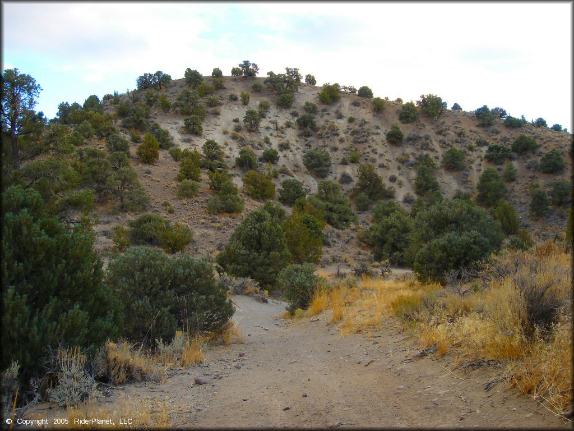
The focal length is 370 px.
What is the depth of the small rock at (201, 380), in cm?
543.8
